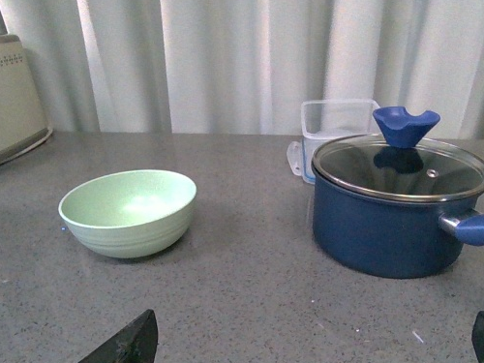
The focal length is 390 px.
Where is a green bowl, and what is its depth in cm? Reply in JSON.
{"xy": [127, 214], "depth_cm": 45.2}
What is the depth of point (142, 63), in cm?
73.4
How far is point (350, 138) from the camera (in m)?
0.444
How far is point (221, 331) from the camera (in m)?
0.311
